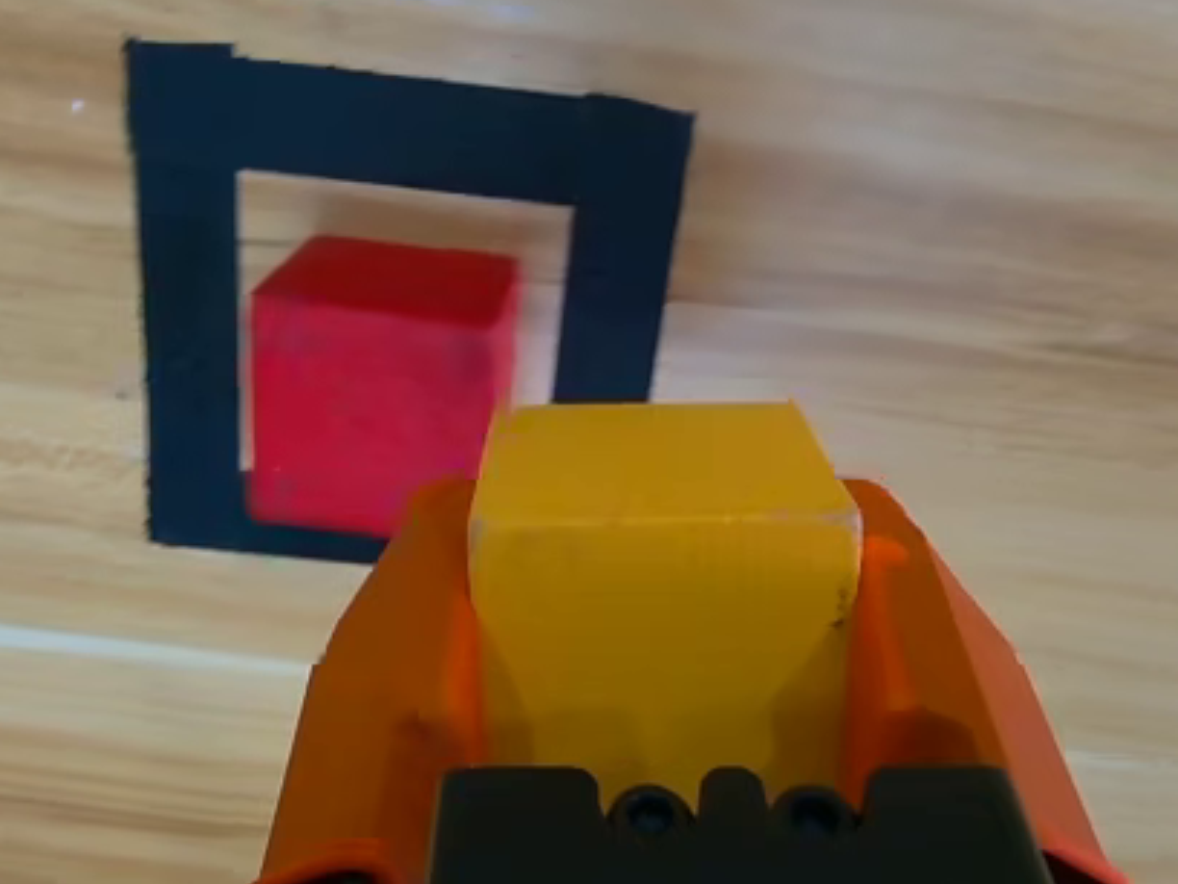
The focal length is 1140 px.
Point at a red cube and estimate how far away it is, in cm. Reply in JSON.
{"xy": [382, 345], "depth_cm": 17.8}
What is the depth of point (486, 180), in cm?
20.8
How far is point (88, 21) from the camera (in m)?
0.198
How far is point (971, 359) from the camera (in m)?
0.220
